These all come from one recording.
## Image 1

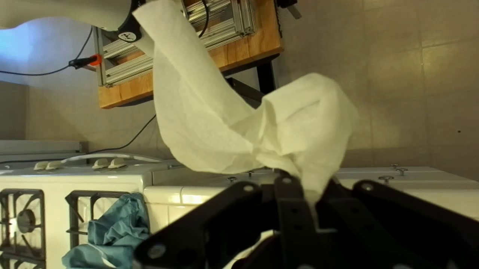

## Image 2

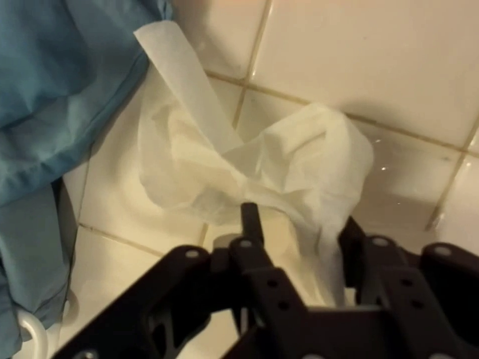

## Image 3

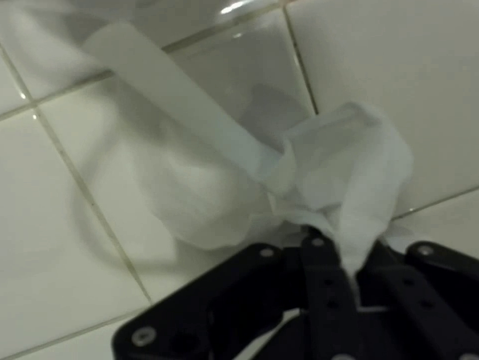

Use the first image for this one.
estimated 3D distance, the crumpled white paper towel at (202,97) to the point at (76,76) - 109.5 inches
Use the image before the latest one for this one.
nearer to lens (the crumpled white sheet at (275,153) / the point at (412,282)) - The point at (412,282)
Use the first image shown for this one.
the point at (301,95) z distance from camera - 6.0 inches
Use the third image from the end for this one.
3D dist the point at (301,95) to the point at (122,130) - 88.3 inches
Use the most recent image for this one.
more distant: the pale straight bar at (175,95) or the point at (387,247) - The pale straight bar at (175,95)
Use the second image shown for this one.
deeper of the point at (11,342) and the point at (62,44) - The point at (11,342)
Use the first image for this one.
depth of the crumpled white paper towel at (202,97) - 6.1 inches
